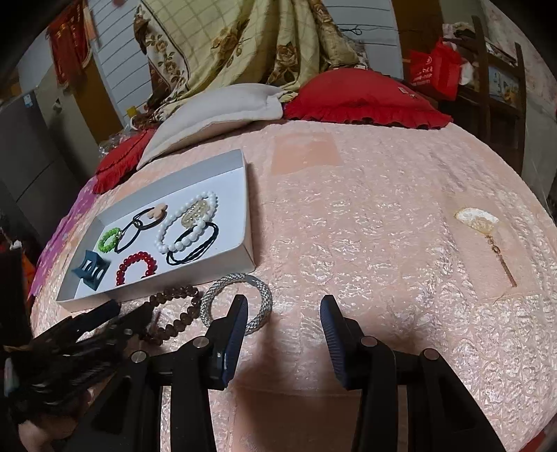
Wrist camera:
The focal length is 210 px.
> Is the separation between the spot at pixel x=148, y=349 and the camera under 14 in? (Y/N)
Y
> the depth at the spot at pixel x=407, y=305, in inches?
5 in
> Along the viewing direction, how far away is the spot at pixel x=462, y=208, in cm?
17 cm
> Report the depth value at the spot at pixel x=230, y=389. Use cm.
12 cm
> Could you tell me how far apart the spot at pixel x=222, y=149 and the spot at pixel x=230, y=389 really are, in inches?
17 in
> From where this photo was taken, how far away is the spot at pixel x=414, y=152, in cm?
26 cm
